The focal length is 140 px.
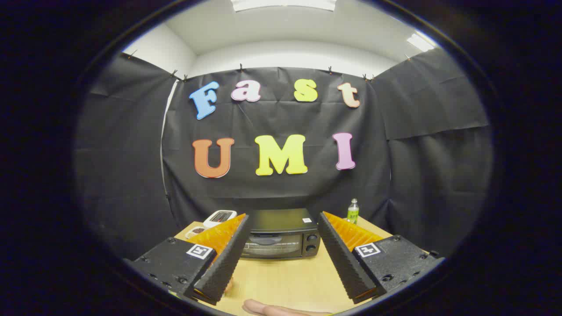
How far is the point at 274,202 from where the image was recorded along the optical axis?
0.935m

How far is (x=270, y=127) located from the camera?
1039mm

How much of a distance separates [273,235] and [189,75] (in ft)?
6.243

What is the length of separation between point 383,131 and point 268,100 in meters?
1.083

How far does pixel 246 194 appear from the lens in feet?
3.027

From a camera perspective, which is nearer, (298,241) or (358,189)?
(298,241)

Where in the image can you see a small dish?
(196, 231)

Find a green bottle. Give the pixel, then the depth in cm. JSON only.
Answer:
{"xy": [352, 211], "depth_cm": 66.7}

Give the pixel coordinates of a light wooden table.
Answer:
(285,281)

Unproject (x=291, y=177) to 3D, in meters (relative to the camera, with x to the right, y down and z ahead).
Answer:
(0.042, 0.107, 0.982)

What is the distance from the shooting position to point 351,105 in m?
1.116

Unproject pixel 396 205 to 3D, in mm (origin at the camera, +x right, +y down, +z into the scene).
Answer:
(984, 429, 942)

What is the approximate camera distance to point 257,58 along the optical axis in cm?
112.8

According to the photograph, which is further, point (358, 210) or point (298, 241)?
point (358, 210)

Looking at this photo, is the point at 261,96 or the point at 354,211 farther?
the point at 261,96

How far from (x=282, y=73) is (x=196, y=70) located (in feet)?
3.398

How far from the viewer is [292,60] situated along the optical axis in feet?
3.763

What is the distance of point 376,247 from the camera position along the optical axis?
0.202ft

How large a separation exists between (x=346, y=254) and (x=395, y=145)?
135.4 centimetres

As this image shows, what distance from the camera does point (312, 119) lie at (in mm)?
1089

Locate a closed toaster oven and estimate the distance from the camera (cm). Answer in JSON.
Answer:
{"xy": [281, 239], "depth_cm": 43.6}
